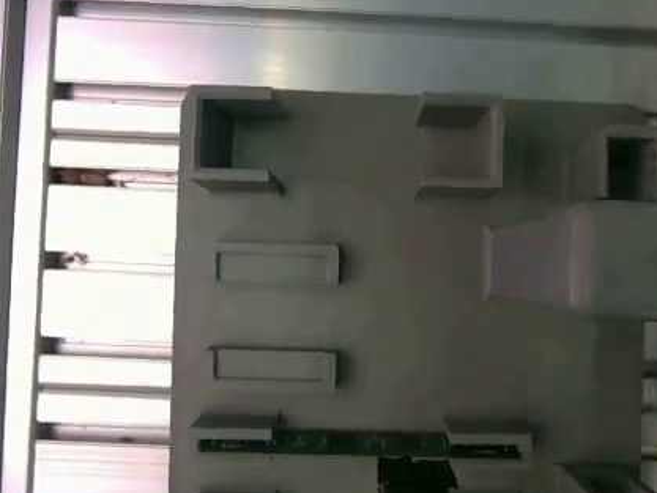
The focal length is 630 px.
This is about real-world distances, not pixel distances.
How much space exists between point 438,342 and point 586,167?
101 mm

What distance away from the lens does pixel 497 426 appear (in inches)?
11.07

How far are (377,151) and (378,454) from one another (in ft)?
0.439

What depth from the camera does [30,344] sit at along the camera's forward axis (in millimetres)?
299

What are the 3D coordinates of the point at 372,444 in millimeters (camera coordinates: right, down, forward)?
(20, 87, 273)

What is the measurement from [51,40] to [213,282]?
14.0cm

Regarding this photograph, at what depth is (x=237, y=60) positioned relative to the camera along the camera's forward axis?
0.297 meters

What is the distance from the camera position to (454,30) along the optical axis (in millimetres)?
292

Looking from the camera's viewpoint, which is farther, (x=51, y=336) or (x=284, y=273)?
(x=51, y=336)

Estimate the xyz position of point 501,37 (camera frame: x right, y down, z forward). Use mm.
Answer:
(82, -100, 291)

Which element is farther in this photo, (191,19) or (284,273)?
(191,19)

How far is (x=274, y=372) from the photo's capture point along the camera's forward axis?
27.7 cm

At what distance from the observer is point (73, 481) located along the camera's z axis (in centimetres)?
29.8

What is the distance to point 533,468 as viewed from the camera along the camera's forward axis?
11.03 inches

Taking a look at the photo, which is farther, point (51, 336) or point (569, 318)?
point (51, 336)

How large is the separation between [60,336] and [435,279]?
0.580 ft

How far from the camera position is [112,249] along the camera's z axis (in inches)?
11.76

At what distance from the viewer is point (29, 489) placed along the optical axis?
0.299 meters

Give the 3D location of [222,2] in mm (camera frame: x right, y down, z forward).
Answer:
(-49, -115, 298)

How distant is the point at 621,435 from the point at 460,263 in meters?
0.110

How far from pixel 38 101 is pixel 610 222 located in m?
0.263
